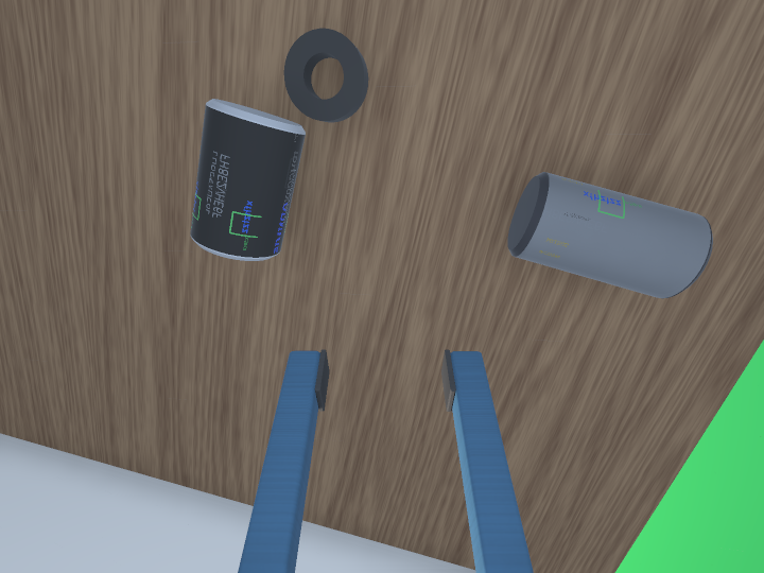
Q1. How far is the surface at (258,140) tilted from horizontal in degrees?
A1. 29

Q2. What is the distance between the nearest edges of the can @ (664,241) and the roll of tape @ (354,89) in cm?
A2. 14.7

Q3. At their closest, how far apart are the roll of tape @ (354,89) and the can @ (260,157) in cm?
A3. 0.9

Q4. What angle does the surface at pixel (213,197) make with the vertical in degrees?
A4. 79

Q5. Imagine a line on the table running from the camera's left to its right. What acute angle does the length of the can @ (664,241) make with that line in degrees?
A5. 14

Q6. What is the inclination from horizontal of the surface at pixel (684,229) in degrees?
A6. 41

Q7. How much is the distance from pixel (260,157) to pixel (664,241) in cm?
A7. 28.5

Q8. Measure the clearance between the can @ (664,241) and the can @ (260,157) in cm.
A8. 17.9

